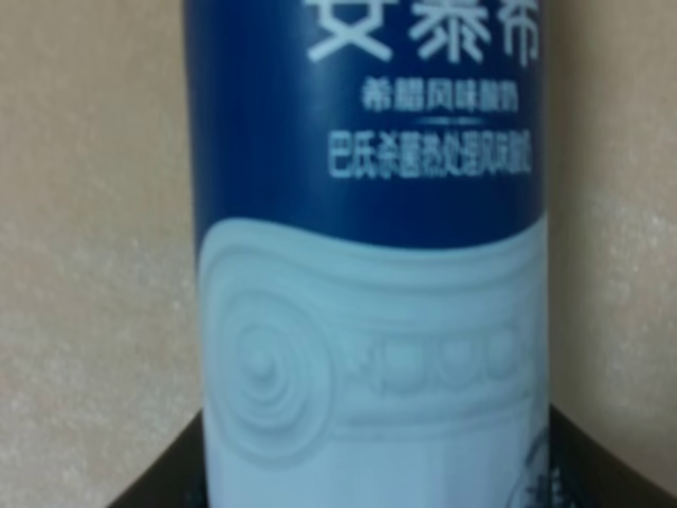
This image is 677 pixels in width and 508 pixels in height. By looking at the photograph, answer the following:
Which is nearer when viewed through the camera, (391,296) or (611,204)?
(391,296)

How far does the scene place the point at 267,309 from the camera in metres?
0.085

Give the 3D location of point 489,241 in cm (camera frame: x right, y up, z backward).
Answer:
(2.0, 0.2, -8.6)

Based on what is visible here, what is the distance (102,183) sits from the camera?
0.484 feet

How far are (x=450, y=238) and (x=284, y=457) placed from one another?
0.036m

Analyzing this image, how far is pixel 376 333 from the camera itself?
0.082 m

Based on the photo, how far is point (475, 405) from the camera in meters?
0.086

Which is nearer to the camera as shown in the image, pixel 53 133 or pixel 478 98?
pixel 478 98

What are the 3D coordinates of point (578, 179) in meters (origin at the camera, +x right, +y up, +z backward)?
(0.054, 0.017, -0.147)

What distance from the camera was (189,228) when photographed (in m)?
0.149

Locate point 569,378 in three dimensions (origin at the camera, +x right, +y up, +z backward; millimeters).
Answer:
(53, -29, -150)

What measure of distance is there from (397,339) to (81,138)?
99 mm

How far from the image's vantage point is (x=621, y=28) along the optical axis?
5.71 inches

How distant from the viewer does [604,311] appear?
149mm

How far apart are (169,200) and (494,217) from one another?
0.086m

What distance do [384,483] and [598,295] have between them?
8.6 centimetres

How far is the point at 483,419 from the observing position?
3.41 inches

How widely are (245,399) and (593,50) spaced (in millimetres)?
111

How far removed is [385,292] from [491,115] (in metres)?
0.027

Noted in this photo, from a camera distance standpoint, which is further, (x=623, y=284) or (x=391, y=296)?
(x=623, y=284)

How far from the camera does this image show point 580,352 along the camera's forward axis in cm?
15.0
